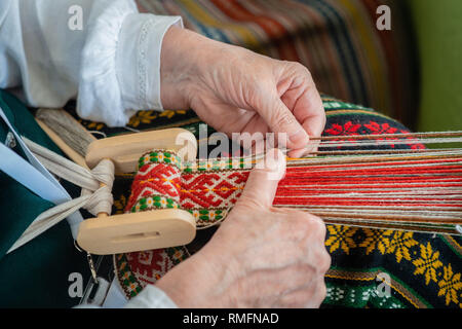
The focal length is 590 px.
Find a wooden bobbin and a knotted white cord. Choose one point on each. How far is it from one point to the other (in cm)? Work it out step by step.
Wooden bobbin: pixel (143, 221), depth ≈ 51.9 cm
Knotted white cord: pixel (78, 178), depth ≈ 57.1 cm
Offset in the image plane ≈ 7.9 cm
Depth offset = 57.1 - 51.9 = 5.2 cm
Total distance = √(offset in the image plane² + depth offset²) = √(7.9² + 5.2²) = 9.5 cm
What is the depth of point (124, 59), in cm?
66.2
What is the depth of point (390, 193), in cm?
56.5
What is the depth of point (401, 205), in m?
0.56
